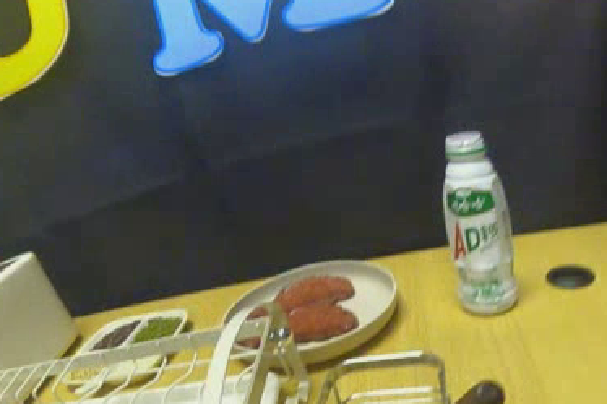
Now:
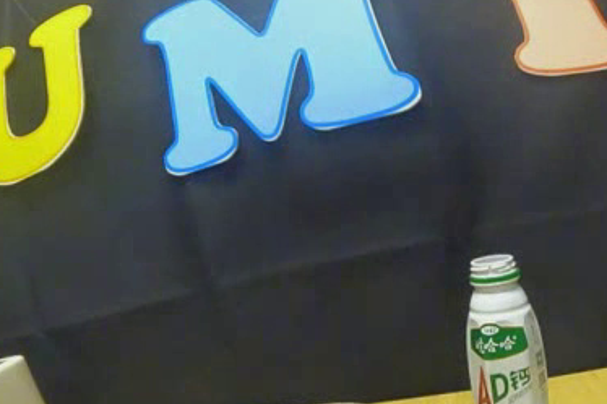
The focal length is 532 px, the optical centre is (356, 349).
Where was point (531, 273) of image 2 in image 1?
[496, 148]
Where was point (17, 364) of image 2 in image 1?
[29, 260]
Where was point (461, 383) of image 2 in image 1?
[439, 239]
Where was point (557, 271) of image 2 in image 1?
[519, 147]
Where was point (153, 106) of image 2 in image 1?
[138, 17]
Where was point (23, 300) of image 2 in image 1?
[19, 204]
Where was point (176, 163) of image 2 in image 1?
[164, 65]
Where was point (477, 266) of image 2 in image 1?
[451, 142]
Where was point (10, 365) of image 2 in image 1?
[23, 262]
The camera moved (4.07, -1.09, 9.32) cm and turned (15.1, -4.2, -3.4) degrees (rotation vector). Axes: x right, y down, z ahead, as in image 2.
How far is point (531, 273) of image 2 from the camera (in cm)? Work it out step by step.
Same point in image 1: (496, 148)
Lens distortion: too large to triangulate
Depth ≈ 60.3 cm
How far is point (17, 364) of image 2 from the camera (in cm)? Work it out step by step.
Same point in image 1: (29, 260)
Lens distortion: too large to triangulate
Depth ≈ 60.0 cm
